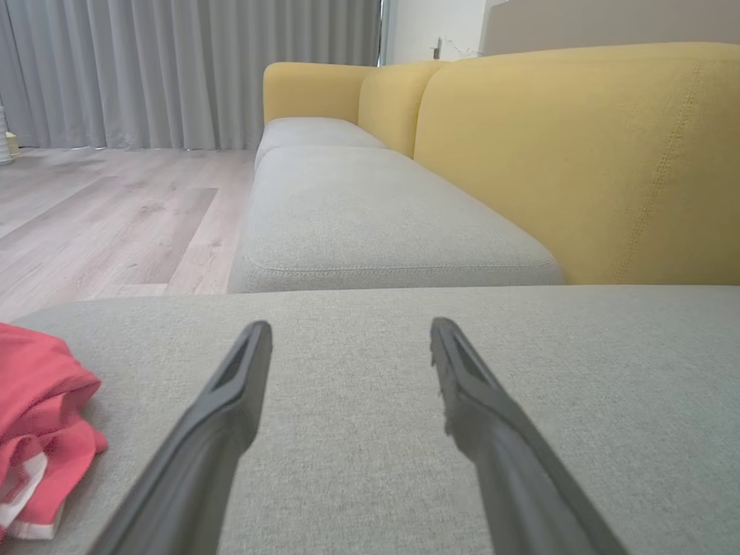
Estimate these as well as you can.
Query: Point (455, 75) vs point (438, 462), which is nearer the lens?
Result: Point (438, 462).
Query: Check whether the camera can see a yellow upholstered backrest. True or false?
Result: True.
